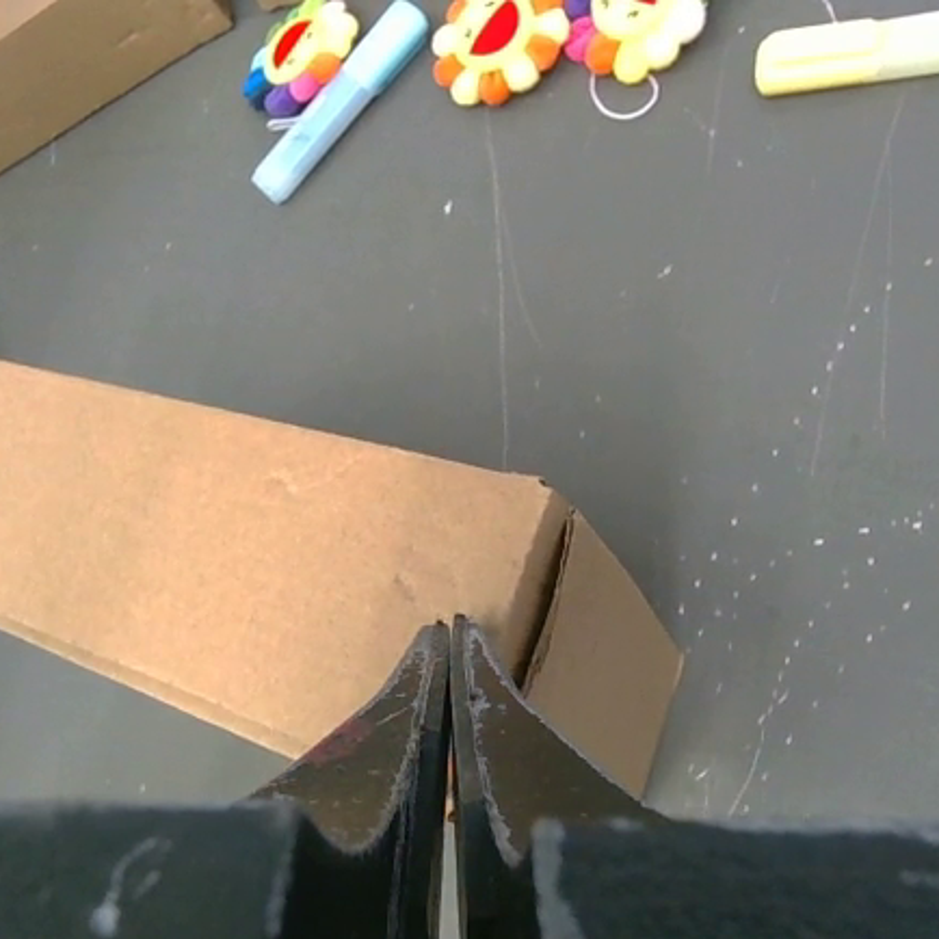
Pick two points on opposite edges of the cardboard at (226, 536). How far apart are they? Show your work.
Actual size ~ 6.4 cm
Opposite edges: (188, 710), (252, 419)
Size in pixels = sqrt((252 - 188)**2 + (710 - 419)**2) = 298 px
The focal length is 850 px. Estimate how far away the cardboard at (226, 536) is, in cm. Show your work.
Distance = focal length * actual size / size in pixels = 850 * 6.4 / 298 = 18.3 cm
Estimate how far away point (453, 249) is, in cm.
39.6
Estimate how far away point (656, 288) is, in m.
0.355
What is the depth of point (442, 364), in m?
0.385
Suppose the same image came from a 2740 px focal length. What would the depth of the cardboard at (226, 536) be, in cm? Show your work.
Distance = focal length * actual size / size in pixels = 2740 * 6.4 / 298 = 58.8 cm
